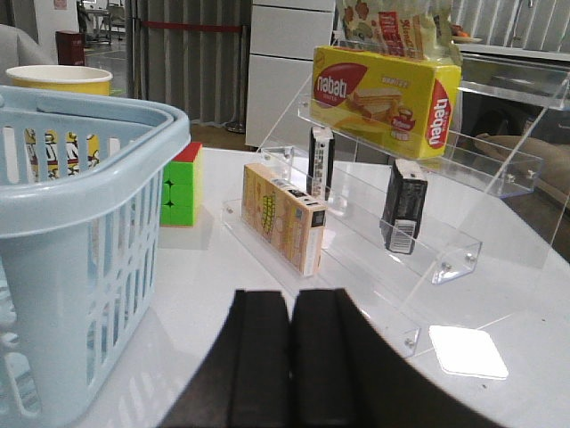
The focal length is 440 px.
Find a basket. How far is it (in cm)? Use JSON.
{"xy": [80, 231], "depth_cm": 23.1}
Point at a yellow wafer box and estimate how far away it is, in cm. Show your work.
Position in the image: (393, 102)
Endpoints: (375, 143), (388, 56)
Span in pixels = √((388 - 375)² + (143 - 56)²) = 88 px
Real span ≈ 8.9 cm
Distance = focal length · real span / span in pixels = 440 · 8.9 / 88 = 44.5 cm
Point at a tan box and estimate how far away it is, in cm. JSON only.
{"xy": [286, 216], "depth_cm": 49.0}
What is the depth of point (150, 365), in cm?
35.5
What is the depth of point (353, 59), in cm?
49.2
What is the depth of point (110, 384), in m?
0.33
